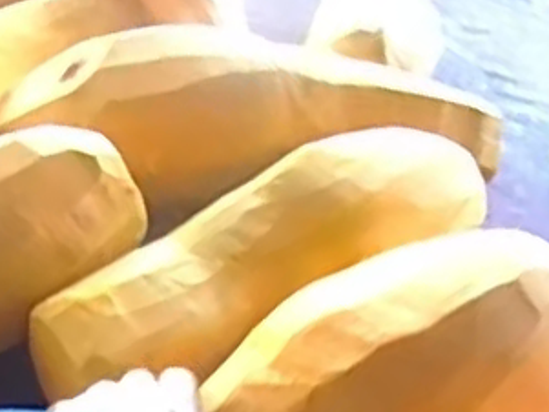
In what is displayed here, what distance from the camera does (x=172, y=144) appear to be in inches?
30.14

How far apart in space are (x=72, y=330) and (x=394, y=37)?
0.435m

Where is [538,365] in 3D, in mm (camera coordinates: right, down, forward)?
(141, 87, 572)

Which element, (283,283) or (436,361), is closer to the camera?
(436,361)

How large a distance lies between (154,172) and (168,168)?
0.011 m

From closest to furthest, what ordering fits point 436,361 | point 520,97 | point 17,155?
point 436,361
point 17,155
point 520,97

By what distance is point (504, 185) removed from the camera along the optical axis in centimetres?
90.4

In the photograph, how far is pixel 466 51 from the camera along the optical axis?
108.0 centimetres

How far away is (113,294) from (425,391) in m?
0.194

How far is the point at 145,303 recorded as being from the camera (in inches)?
24.41

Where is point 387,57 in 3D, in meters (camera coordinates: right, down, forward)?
(0.092, -0.124, 0.879)

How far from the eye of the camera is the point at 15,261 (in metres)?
0.634

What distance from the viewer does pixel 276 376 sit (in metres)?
0.558

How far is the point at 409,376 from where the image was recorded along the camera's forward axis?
549mm

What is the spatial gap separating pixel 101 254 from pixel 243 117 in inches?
6.92

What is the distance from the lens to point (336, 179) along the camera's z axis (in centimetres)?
69.4

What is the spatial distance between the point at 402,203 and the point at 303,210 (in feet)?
0.229

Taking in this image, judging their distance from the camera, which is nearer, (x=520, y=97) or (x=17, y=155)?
(x=17, y=155)

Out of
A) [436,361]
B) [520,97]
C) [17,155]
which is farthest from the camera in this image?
[520,97]

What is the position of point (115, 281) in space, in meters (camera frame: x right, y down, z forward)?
(-0.099, 0.047, 0.631)

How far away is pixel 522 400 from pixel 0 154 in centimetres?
34.7

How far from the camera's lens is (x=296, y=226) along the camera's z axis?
0.674m

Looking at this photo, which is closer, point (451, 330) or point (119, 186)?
point (451, 330)
